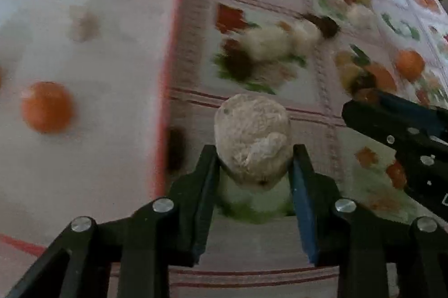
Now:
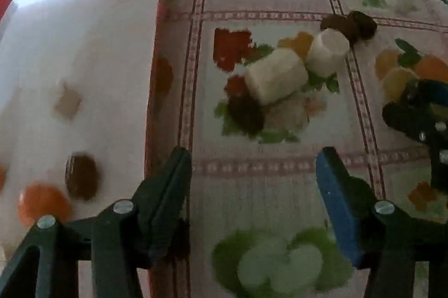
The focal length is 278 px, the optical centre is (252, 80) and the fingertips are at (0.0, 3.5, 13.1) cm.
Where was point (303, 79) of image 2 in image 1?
[285, 50]
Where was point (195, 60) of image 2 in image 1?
[199, 21]
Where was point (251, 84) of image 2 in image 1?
[245, 44]
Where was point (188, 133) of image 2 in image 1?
[190, 71]
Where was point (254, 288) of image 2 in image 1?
[235, 206]
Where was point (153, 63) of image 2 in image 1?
[173, 16]
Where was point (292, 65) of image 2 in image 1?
[281, 37]
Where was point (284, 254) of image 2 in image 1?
[260, 184]
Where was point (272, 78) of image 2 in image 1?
[264, 41]
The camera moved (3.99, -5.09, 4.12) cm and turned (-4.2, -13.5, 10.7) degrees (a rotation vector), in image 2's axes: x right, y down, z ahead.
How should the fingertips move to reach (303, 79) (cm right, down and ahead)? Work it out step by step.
Match in image 1: (285, 50)
Lens distortion: small
With the camera's turn undone = (285, 50) rotated by (4.2, 13.5, -10.7) degrees = (346, 15)
Disparity in y = 15 − 79 = -64 px
Pixels from centre = 15 − 80 = -65 px
Depth = (focal length × move down − pixels from centre × move ahead) / disparity = (278 × (-5.09) − (-65) × 4.12) / (-64) = (-1415.02 − (-267.8)) / (-64) = -1147.22 / (-64) = 17.9 cm
Right of the camera = (x − centre x) × depth / focal length = (303 − 252) × 17.9 / 278 = 3.3 cm
Down from the camera = (y − centre y) × depth / focal length = (79 − 80) × 17.9 / 278 = -0.1 cm
From the fingertips = (right, down, depth) − fingertips = (3.3, -0.1, 17.9) − (0.0, 3.5, 13.1) = (3.3, -3.6, 4.8) cm
Would the fingertips close on that exact spot? no
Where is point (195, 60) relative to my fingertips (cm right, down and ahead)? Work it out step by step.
Match in image 1: (199, 21)
Lens distortion: small
With the camera's turn undone = (199, 21) rotated by (4.2, 13.5, -10.7) degrees = (253, 6)
Disparity in x = 253 − 195 = 58 px
Pixels from centre = 253 − 252 = 1 px
Depth = (focal length × move right − pixels from centre × move ahead) / disparity = (278 × 3.99 − 1 × 4.12) / 58 = (1109.22 − 4.12) / 58 = 1105.1 / 58 = 19.1 cm
Right of the camera = (x − centre x) × depth / focal length = (195 − 252) × 19.1 / 278 = -3.9 cm
Down from the camera = (y − centre y) × depth / focal length = (60 − 80) × 19.1 / 278 = -1.4 cm
From the fingertips = (right, down, depth) − fingertips = (-3.9, -1.4, 19.1) − (0.0, 3.5, 13.1) = (-3.9, -4.9, 6.0) cm
Would the fingertips close on that exact spot? no
